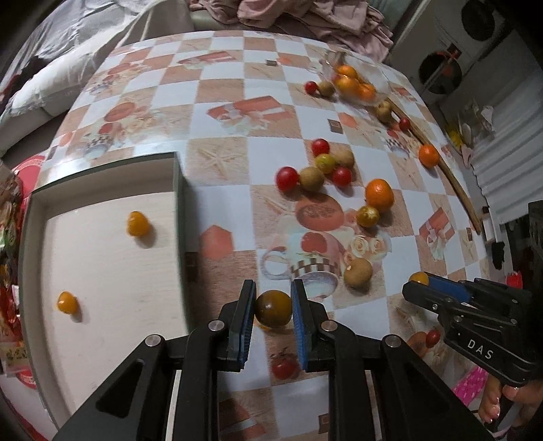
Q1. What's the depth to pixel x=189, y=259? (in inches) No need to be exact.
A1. 7 in from the camera.

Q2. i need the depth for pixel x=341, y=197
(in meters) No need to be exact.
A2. Around 0.22 m.

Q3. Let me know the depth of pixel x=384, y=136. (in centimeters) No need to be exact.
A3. It's about 27 cm away.

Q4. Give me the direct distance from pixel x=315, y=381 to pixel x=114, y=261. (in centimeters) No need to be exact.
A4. I'd say 22 cm.

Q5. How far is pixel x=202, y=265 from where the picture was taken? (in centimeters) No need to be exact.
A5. I'd estimate 17 cm.

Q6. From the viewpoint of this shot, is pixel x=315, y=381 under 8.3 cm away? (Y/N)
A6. N.

